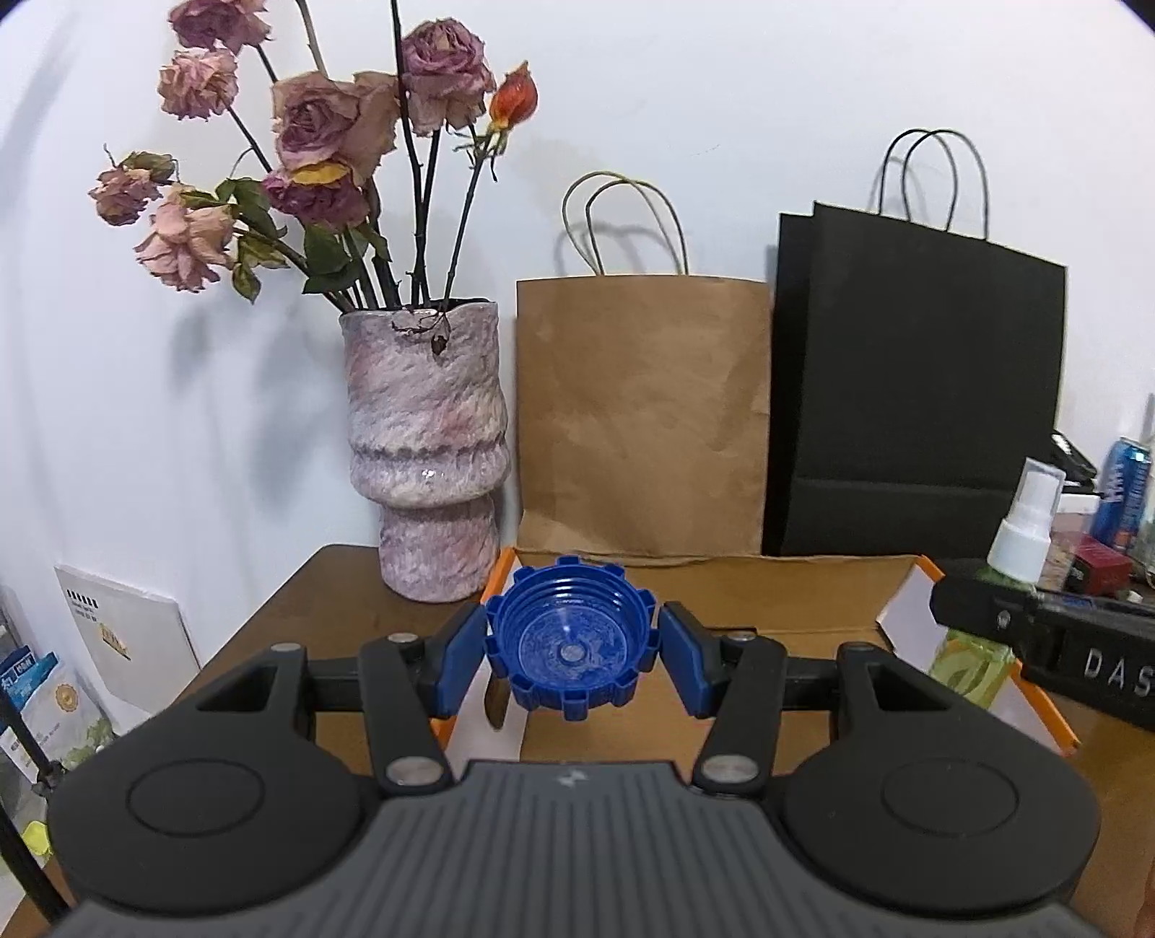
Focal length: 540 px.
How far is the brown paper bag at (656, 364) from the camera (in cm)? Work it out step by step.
True size ≈ 20.8 cm
Edge pixels: (516, 363), (768, 366)
Apparent size = √((768 − 516)² + (366 − 363)²) = 252 px
Depth = focal length × true size ÷ apparent size = 540 × 20.8 ÷ 252 = 44.6 cm
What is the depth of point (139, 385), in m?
0.539
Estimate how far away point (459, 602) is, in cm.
44.8
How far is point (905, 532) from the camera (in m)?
0.375
